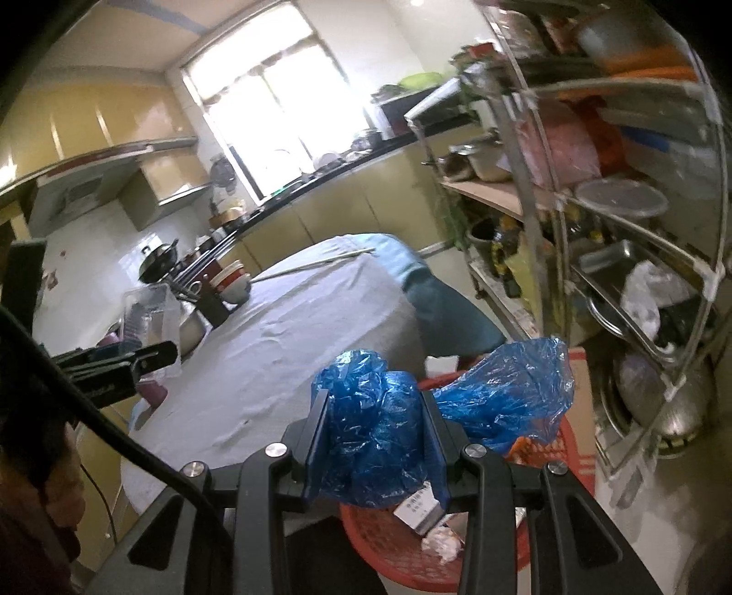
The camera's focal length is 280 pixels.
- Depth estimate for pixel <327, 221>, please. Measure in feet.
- 5.4 ft, roughly.
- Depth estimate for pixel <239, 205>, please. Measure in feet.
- 6.5 ft, roughly.
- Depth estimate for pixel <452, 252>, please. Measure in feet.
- 5.6 ft, roughly.
